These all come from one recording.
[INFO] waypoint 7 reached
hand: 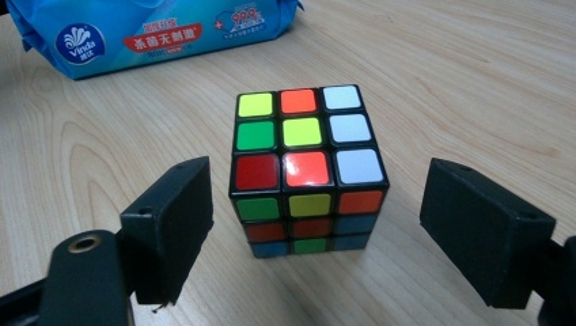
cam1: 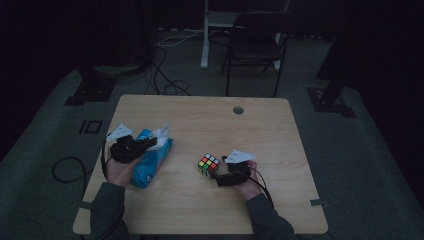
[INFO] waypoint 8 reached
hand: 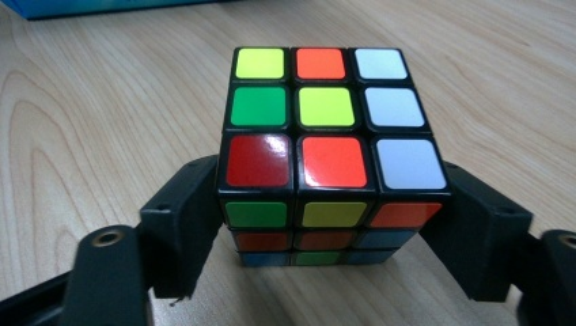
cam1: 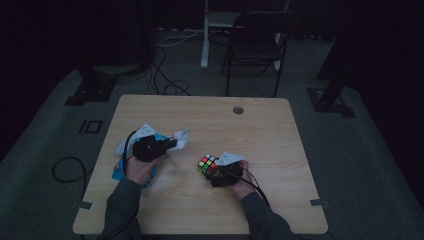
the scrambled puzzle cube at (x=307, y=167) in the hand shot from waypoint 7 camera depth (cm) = 10.5
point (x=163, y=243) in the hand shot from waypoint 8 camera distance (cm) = 6.2
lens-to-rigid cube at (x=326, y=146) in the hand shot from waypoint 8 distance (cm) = 6.5
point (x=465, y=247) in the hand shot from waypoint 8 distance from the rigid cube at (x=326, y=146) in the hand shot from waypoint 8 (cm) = 4.2
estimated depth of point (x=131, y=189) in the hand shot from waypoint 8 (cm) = 12.8
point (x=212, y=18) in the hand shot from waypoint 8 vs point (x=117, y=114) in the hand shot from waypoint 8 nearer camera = point (x=117, y=114) in the hand shot from waypoint 8
